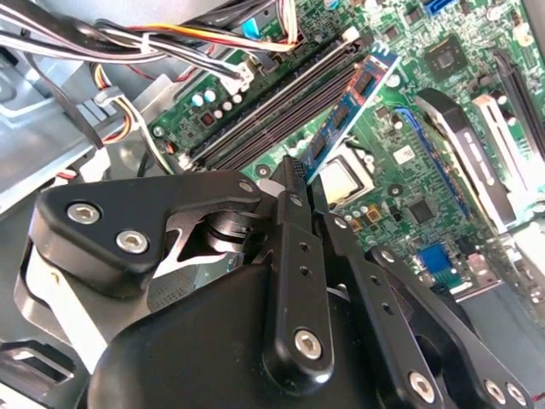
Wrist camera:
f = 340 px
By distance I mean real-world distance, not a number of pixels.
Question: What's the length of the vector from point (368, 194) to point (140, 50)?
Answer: 191 millimeters

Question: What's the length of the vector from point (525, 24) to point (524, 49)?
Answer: 16 millimeters

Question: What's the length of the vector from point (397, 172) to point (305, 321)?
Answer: 217 millimeters

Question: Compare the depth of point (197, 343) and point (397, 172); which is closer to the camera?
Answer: point (197, 343)

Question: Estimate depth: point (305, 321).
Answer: 70 millimeters

